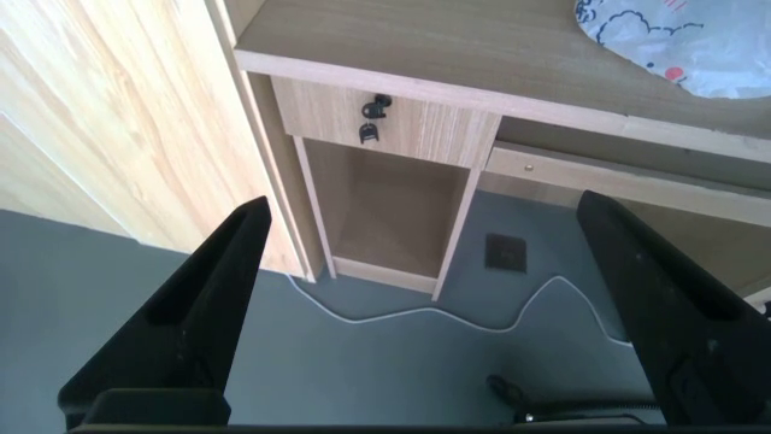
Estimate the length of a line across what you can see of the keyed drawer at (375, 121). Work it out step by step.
Physical span ≈ 29.6 cm
Opposite edges: (279, 104), (492, 142)
Apparent span = √((492 - 279)² + (142 - 104)²) = 216 px
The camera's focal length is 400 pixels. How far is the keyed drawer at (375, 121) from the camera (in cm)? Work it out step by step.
Depth = focal length · physical span / apparent span = 400 · 29.6 / 216 = 54.8 cm
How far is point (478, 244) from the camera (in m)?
1.174
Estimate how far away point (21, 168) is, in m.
0.849
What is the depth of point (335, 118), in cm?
54.6
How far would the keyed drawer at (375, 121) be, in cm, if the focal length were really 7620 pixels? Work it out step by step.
Depth = focal length · physical span / apparent span = 7620 · 29.6 / 216 = 1044.2 cm
